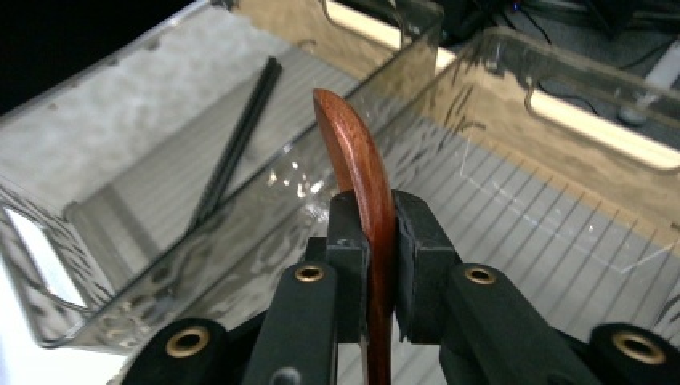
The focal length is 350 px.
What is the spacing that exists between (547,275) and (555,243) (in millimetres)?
21

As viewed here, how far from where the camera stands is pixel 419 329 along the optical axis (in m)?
0.074

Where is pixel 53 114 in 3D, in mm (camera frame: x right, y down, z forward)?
(-183, -50, 221)

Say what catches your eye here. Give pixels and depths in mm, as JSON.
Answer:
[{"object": "reddish-brown wooden utensil", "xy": [361, 175], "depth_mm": 82}, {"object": "black stick", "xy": [231, 145], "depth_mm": 269}]

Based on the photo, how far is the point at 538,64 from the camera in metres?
0.191

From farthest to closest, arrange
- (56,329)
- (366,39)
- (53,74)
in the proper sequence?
(53,74), (366,39), (56,329)

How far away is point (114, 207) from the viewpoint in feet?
0.848

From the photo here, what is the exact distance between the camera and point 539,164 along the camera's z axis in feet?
0.753

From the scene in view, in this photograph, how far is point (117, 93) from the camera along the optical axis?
0.243 meters

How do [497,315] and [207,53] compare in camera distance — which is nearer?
[497,315]

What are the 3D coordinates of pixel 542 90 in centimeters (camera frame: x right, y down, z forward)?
(12.1, -6.1, 20.6)

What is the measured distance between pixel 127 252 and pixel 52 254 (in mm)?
46

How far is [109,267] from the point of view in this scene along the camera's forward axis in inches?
9.19

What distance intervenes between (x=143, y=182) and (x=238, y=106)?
0.315ft

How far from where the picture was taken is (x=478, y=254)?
0.674ft

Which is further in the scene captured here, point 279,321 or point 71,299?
point 71,299

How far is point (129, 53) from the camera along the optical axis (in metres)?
0.235

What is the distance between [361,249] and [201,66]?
0.849 feet
